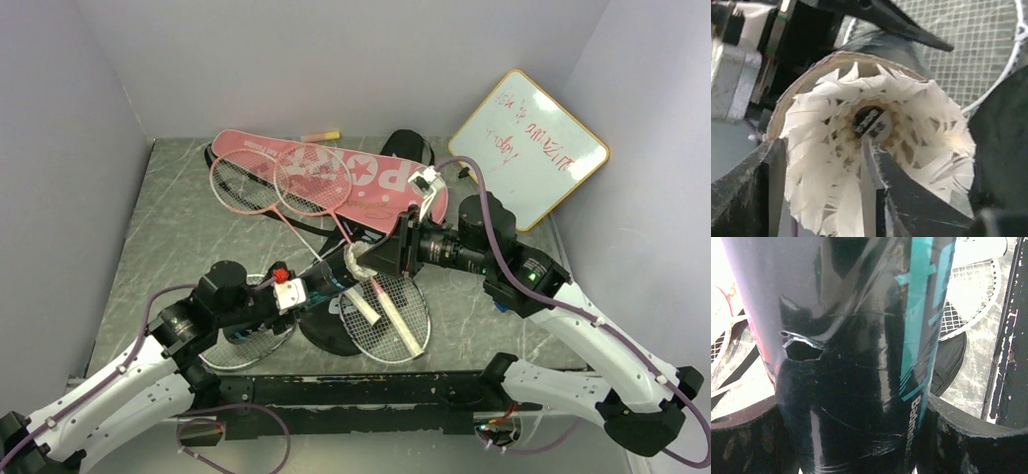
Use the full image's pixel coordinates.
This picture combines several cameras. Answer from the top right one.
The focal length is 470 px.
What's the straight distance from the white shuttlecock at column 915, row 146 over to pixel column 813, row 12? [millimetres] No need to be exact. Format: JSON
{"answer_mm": 151}
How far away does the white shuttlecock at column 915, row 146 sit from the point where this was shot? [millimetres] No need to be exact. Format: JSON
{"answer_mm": 172}
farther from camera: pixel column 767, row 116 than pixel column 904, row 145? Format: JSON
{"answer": true}
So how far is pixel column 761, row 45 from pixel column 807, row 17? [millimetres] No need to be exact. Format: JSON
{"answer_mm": 33}
